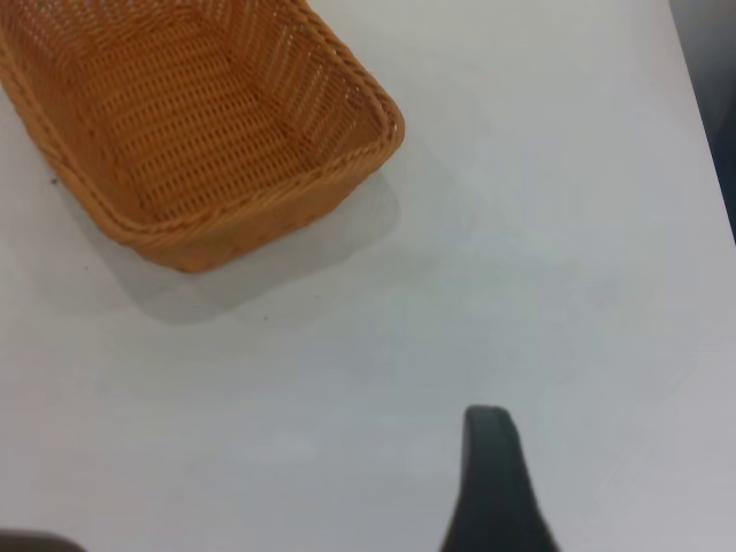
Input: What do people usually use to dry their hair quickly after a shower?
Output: A hair dryer
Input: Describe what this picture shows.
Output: A woven orange-brown basket sits on a pale tabletop, with blurry dark gripper parts at the bottom edge.
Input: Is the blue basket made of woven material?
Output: The basket does look woven, but it is orange-brown, not blue.
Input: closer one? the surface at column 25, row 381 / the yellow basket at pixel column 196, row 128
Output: surface at column 25, row 381
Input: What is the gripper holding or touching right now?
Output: The gripper doesn't appear to be holding or touching anything.
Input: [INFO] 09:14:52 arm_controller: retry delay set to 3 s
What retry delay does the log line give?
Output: The retry delay is 3 s.
